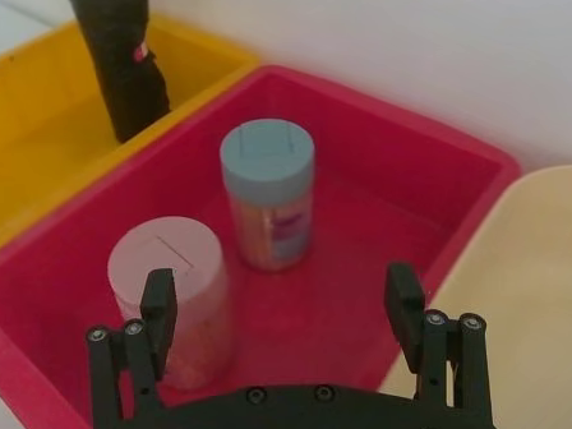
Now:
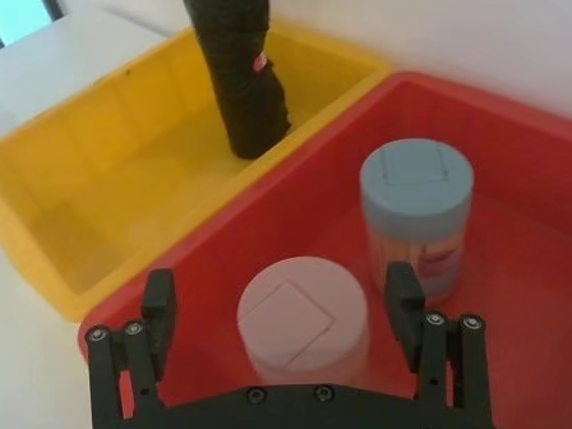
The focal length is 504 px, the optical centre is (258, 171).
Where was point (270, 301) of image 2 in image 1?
[133, 253]
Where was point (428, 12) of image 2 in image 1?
[287, 12]
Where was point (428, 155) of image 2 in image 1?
[279, 131]
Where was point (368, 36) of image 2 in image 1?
[239, 32]
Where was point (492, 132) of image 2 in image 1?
[338, 116]
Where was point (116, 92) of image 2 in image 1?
out of view
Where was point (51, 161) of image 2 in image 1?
out of view
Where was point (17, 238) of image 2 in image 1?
out of view
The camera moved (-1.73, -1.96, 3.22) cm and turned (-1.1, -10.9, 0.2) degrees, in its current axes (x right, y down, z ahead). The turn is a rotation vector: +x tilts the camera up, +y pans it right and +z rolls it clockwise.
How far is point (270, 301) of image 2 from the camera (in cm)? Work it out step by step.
Same point in image 1: (133, 253)
Lens distortion: small
With the camera's turn undone = (133, 253) rotated by (1.1, 10.9, -0.2) degrees = (232, 241)
Parallax in y = 241 − 301 = -60 px
Pixels from centre = 241 − 171 = 70 px
Depth = (focal length × move down − pixels from centre × move ahead) ÷ parallax = (504 × (-1.96) − 70 × 3.22) ÷ (-60) = (-987.84 − 225.4) ÷ (-60) = -1213.24 ÷ (-60) = 20.2 cm
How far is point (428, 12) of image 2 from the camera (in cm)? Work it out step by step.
Same point in image 1: (287, 12)
Lens distortion: small
With the camera's turn undone = (287, 12) rotated by (1.1, 10.9, -0.2) degrees = (385, -4)
Parallax in x = 385 − 428 = -43 px
Pixels from centre = 385 − 258 = 127 px
Depth = (focal length × move right − pixels from centre × move ahead) ÷ parallax = (504 × (-1.73) − 127 × 3.22) ÷ (-43) = (-871.92 − 408.94) ÷ (-43) = -1280.86 ÷ (-43) = 29.8 cm
